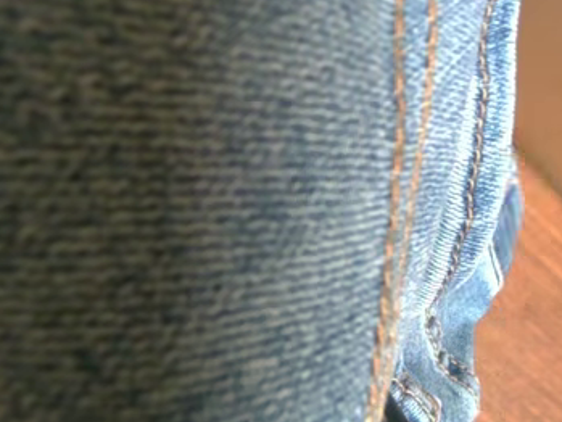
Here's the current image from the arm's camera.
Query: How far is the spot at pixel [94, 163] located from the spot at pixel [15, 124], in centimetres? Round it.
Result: Approximately 1 cm.
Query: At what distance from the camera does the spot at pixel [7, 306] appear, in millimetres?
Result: Approximately 63 mm.
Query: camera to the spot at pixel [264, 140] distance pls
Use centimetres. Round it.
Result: Approximately 7 cm.
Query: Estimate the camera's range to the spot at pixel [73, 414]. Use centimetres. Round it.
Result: Approximately 7 cm.
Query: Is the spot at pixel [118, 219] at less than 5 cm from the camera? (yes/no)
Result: No.
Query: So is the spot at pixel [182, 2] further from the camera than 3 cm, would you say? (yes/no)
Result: Yes.
